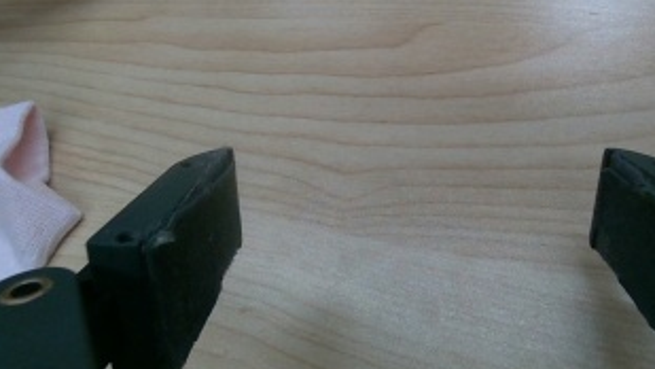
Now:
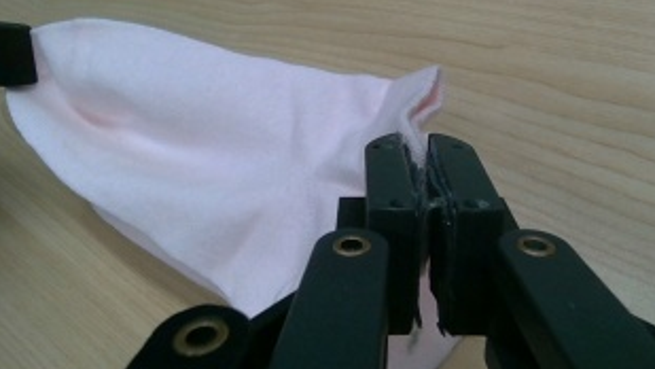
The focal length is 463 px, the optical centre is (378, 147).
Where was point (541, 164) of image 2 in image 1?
[145, 114]
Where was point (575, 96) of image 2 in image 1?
[191, 49]
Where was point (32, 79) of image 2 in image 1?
moved
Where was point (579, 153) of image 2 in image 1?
[180, 98]
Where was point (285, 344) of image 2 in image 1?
on the gripper
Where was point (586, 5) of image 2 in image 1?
out of view
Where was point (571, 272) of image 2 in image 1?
on the gripper
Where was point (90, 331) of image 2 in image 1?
out of view
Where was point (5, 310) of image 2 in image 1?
out of view
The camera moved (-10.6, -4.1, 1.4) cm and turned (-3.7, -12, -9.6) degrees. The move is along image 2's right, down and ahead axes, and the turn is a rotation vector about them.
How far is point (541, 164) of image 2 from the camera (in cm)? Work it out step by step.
Match in image 1: (145, 114)
Lens distortion: small
Without the rotation = (145, 114) rotated by (3.7, 12, 9.6) degrees = (265, 59)
Disparity in x = 265 − 541 = -276 px
Pixels from centre = 265 − 378 = -113 px
Depth = (focal length × move right − pixels from centre × move ahead) ÷ disparity = (463 × (-10.6) − (-113) × 1.4) ÷ (-276) = (-4907.8 − (-158.2)) ÷ (-276) = -4749.6 ÷ (-276) = 17.2 cm
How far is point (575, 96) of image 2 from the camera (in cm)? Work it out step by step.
Match in image 1: (191, 49)
Lens distortion: small
Without the rotation = (191, 49) rotated by (3.7, 12, 9.6) degrees = (314, 3)
Disparity in x = 314 − 575 = -261 px
Pixels from centre = 314 − 378 = -64 px
Depth = (focal length × move right − pixels from centre × move ahead) ÷ disparity = (463 × (-10.6) − (-64) × 1.4) ÷ (-261) = (-4907.8 − (-89.6)) ÷ (-261) = -4818.2 ÷ (-261) = 18.5 cm
